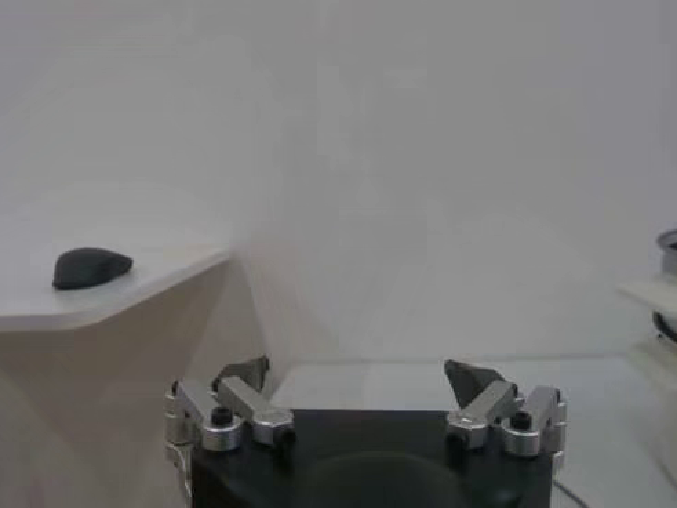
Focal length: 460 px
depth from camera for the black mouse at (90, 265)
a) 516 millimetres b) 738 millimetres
a)

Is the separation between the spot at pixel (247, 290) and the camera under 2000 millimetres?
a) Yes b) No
a)

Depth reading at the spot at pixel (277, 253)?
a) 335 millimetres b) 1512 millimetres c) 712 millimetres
c)

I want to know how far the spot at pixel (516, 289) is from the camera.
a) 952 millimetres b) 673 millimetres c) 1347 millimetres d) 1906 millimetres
b)

